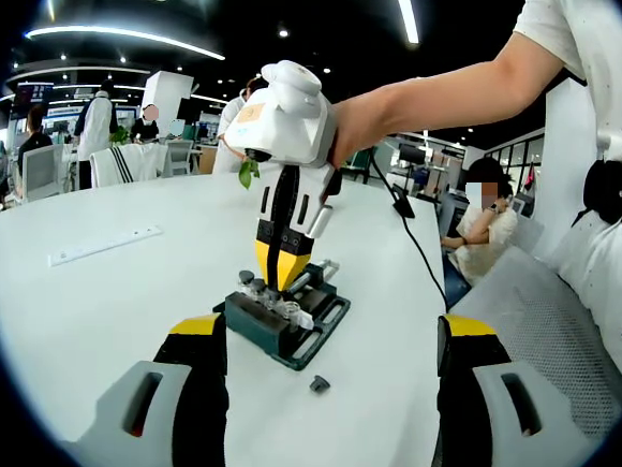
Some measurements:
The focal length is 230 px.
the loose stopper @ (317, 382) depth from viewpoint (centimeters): 18.6
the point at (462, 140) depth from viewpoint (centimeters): 453.2
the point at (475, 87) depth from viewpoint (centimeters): 15.2
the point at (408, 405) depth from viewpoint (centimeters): 17.0
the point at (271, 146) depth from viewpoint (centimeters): 15.8
